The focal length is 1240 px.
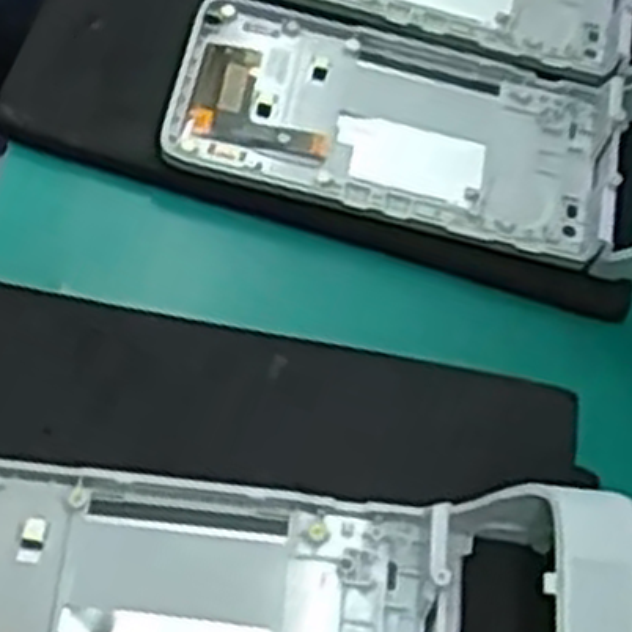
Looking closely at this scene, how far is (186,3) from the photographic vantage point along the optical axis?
1.555 ft

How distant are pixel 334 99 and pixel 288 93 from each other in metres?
0.018

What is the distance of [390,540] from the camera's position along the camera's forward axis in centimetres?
35.6

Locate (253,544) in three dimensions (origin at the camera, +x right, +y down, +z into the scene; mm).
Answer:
(-18, 65, 355)

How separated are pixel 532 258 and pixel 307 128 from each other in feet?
0.312

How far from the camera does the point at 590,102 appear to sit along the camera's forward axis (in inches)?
18.90

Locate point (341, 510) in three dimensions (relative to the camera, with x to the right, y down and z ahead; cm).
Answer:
(0.7, 5.5, 35.7)

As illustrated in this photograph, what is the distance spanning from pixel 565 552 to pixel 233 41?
242 millimetres

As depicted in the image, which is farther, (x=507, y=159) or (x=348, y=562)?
(x=507, y=159)

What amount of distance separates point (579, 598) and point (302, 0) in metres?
0.266

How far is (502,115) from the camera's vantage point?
1.577 ft

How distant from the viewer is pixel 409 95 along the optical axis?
477mm

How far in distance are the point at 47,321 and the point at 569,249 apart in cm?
19.2

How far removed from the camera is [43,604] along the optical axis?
1.125ft

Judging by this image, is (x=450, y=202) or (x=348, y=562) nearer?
(x=348, y=562)

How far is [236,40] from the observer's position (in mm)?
468

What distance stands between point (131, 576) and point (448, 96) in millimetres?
231

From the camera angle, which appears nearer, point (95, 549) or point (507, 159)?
point (95, 549)

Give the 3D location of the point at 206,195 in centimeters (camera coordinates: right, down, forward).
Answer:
(-4.0, -4.4, 45.1)

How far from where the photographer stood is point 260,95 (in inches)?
17.95

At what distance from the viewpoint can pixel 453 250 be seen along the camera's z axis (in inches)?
17.87
